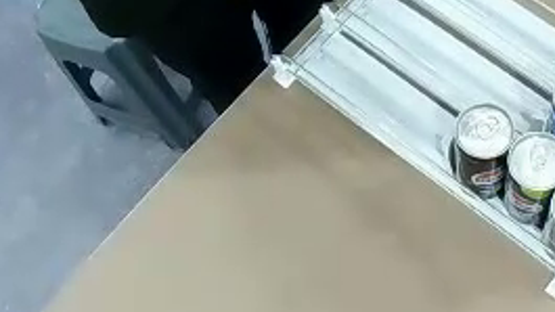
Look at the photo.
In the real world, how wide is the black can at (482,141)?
Just about 0.045 meters.
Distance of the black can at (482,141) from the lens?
It's 0.621 meters away.
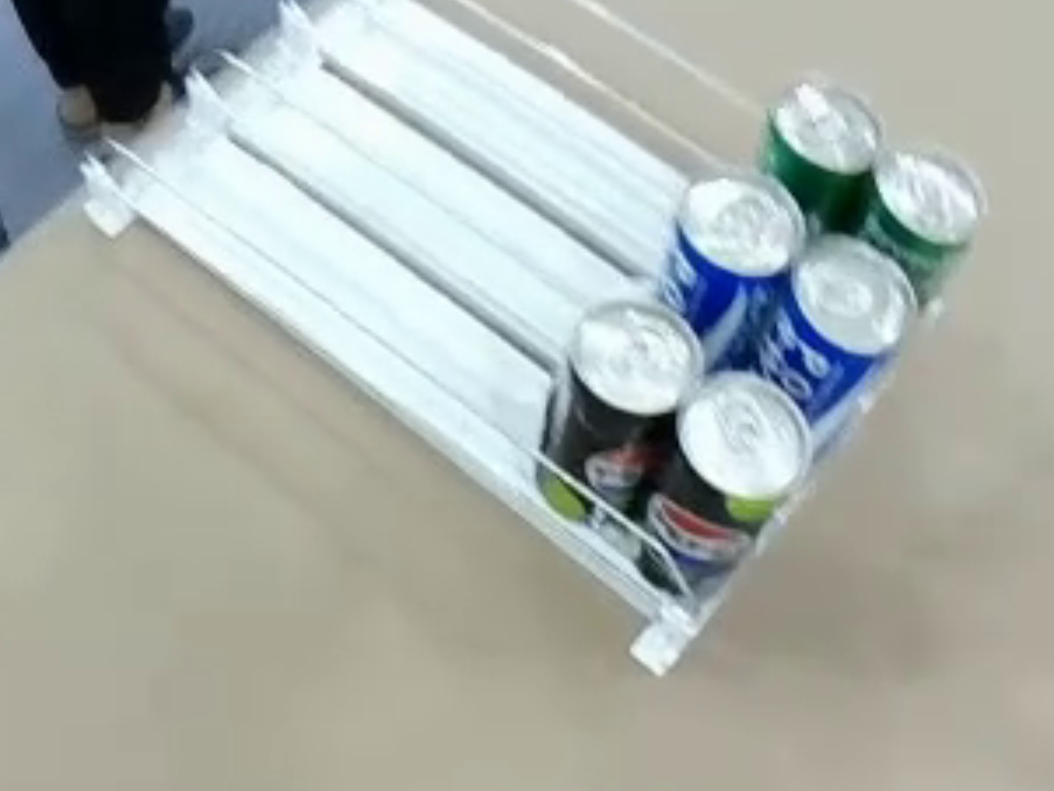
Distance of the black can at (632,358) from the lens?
It's 0.477 meters away.
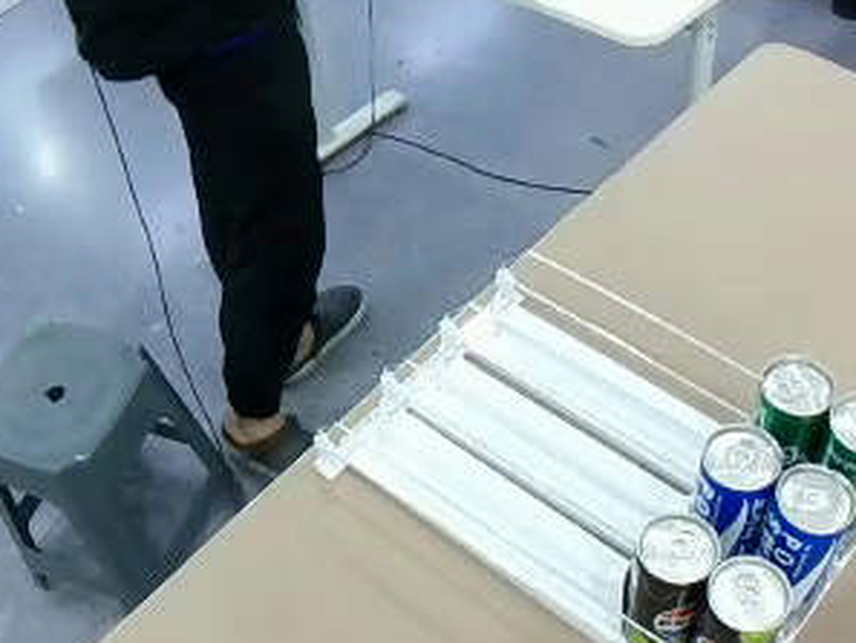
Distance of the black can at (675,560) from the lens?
It's 0.618 meters away.
